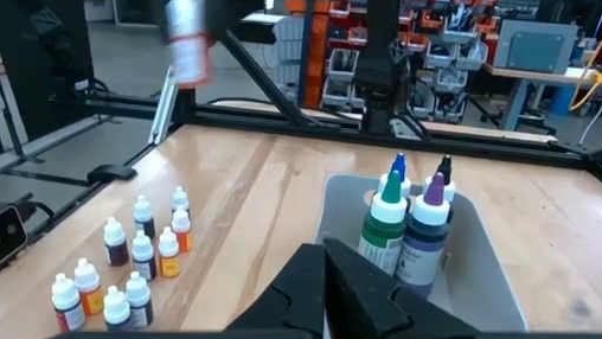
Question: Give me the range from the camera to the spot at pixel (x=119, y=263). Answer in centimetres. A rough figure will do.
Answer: 35 centimetres.

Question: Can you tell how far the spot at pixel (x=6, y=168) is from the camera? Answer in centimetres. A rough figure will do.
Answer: 215 centimetres, roughly.

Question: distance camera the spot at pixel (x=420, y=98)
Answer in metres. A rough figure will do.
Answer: It's 2.22 metres away.

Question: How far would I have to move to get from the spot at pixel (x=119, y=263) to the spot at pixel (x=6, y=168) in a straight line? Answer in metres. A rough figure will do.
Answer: It comes to 2.38 metres.

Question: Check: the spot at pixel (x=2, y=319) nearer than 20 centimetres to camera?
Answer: no

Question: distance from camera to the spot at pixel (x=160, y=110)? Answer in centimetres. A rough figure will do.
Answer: I'd say 65 centimetres.

